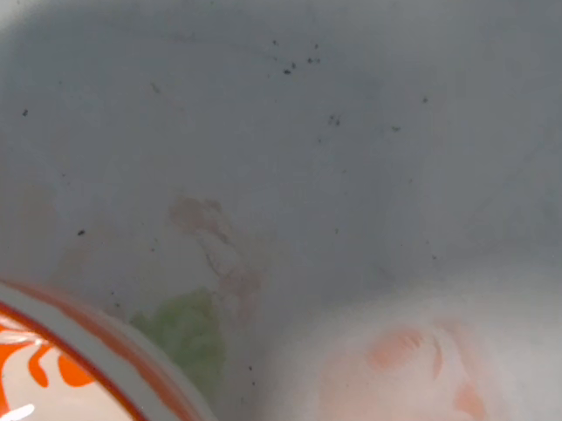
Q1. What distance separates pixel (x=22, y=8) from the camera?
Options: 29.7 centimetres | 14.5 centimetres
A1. 14.5 centimetres

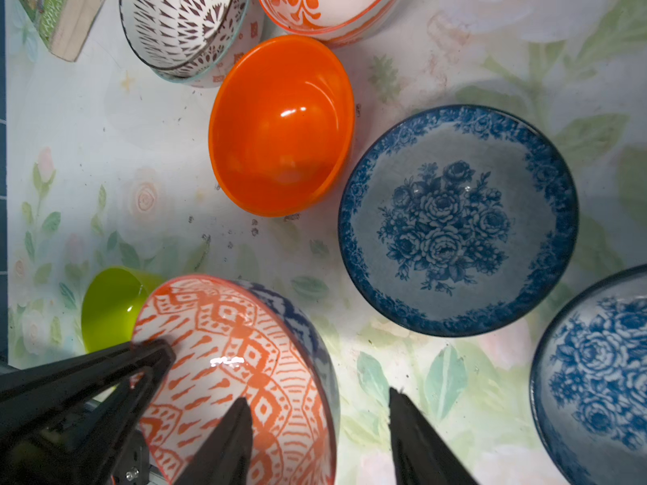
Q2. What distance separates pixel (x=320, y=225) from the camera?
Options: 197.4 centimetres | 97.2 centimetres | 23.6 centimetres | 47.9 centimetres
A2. 23.6 centimetres

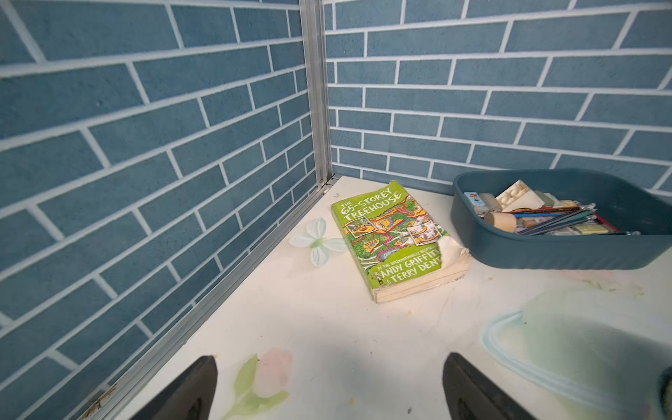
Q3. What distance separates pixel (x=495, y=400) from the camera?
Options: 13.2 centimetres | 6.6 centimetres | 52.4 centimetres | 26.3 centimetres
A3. 6.6 centimetres

